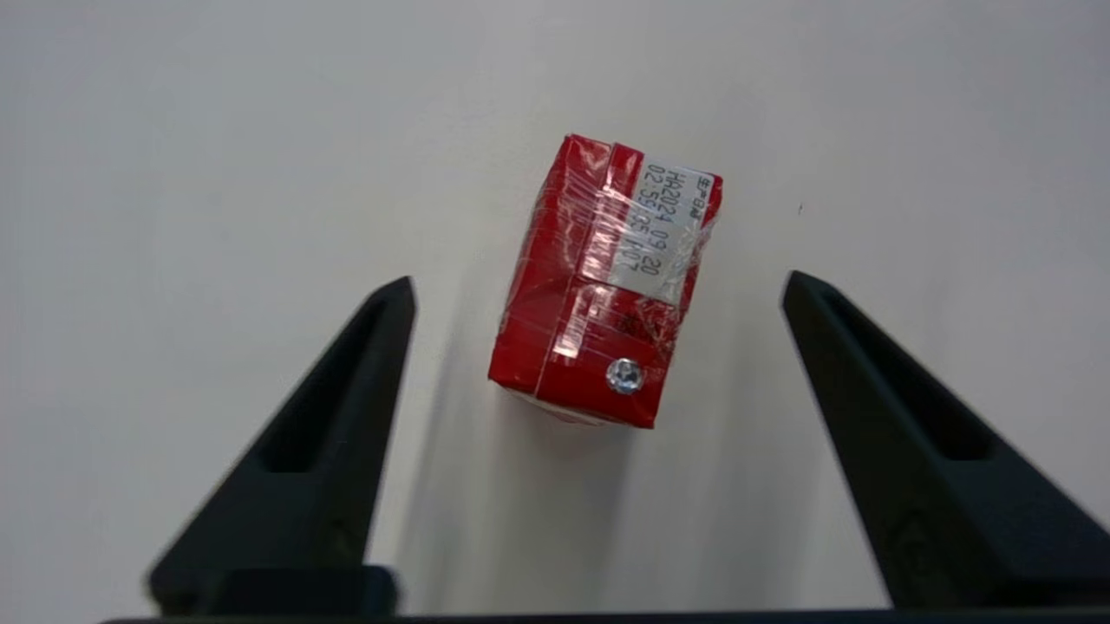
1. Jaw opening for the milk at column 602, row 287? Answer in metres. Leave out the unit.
0.031
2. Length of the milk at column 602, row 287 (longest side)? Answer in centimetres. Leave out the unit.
4.9
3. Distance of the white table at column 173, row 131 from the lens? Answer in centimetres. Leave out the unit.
18.3
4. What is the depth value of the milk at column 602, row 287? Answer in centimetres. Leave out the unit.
9.7
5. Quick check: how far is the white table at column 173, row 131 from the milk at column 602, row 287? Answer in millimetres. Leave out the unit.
170
